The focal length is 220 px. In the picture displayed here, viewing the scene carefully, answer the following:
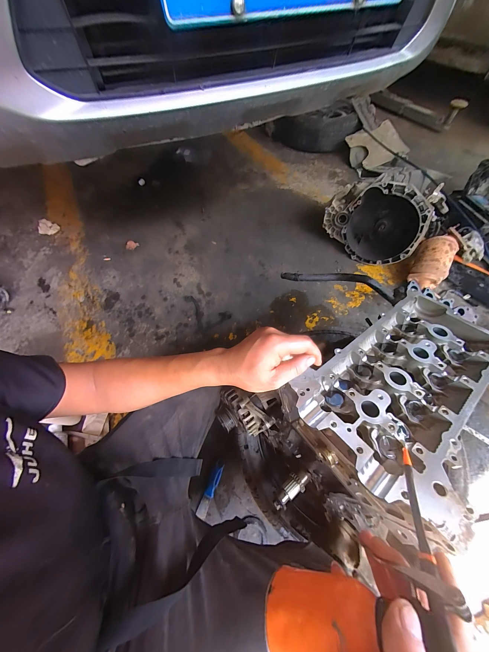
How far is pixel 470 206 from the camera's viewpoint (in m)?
1.157

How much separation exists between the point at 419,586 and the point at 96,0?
764mm

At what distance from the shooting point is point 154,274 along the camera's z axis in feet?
3.973

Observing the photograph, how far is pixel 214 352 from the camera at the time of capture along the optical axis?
0.324m

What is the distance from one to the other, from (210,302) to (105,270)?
2.246ft

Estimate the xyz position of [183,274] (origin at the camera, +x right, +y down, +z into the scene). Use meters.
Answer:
(-0.329, -0.278, 1.162)

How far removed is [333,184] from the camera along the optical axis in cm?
157.3

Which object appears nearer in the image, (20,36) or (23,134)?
(20,36)

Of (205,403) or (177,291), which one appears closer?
(205,403)

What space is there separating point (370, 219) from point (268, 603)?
1.377 m

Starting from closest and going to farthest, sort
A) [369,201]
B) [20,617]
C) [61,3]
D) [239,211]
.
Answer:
1. [20,617]
2. [61,3]
3. [369,201]
4. [239,211]

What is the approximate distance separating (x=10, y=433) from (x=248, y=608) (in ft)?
1.264

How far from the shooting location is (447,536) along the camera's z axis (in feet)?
0.727

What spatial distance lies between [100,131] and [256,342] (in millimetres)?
453

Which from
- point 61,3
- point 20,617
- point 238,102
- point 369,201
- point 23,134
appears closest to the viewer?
point 20,617

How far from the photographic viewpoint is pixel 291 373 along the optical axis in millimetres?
278

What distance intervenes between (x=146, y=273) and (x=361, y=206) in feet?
3.923

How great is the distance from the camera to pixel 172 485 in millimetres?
419

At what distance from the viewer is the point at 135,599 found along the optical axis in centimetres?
30.2

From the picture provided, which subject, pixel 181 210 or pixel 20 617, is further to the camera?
pixel 181 210

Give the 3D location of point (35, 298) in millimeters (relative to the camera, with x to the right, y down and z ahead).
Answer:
(-1111, -145, 1152)

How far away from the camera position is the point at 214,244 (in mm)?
1306

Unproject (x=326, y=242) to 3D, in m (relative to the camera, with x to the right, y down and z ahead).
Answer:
(0.460, -0.468, 1.219)
